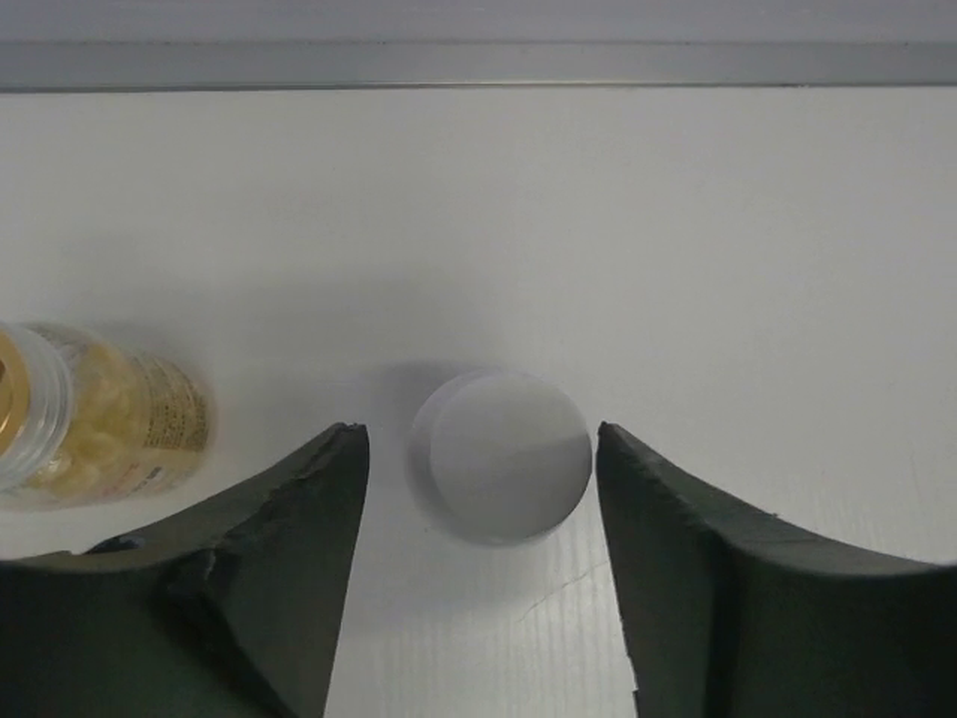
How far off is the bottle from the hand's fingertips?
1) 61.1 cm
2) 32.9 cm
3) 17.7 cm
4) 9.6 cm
4) 9.6 cm

